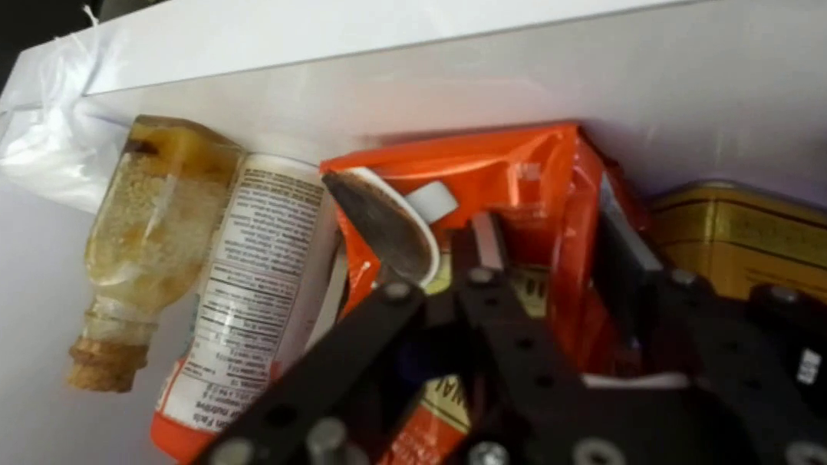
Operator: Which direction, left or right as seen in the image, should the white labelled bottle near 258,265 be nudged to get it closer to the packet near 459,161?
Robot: right
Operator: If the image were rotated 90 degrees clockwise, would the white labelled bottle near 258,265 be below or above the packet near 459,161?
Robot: above
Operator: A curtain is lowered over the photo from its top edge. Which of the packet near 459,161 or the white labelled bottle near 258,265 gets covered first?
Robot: the packet
